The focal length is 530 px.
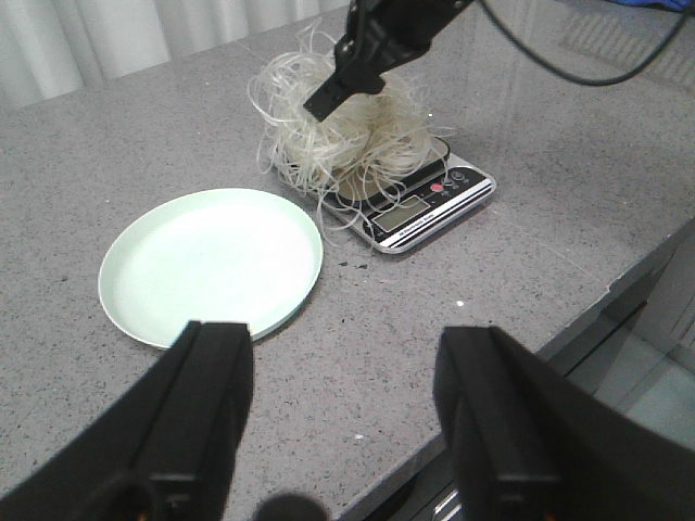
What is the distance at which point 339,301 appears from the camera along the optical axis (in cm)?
43.1

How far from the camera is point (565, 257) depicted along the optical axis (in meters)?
0.46

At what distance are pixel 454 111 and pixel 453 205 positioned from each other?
209 millimetres

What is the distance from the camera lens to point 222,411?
3.40 inches

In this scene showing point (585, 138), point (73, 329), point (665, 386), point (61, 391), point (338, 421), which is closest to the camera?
point (338, 421)

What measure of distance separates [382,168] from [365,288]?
0.12 meters

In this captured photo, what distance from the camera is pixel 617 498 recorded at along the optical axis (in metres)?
0.07

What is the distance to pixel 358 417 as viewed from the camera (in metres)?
0.36

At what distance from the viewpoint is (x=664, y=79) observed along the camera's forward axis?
0.68 metres

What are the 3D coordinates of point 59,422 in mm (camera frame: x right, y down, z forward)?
(-196, 126, 363)

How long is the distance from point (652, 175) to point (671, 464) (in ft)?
1.79

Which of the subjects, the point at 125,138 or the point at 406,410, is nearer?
the point at 406,410

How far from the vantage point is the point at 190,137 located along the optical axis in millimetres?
626

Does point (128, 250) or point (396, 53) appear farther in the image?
point (128, 250)

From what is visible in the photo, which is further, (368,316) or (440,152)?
(440,152)

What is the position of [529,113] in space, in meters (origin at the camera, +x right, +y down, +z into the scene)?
(0.215, -0.146, 0.635)

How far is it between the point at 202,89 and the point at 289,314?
42.7 cm

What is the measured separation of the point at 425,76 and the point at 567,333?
1.400 feet

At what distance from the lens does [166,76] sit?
0.74 m

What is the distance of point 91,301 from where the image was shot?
1.446 ft

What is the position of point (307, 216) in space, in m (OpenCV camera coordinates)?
(-0.037, -0.018, 0.479)

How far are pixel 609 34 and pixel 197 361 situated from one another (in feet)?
2.85

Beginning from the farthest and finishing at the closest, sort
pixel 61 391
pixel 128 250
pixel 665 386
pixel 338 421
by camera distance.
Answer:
1. pixel 665 386
2. pixel 128 250
3. pixel 61 391
4. pixel 338 421
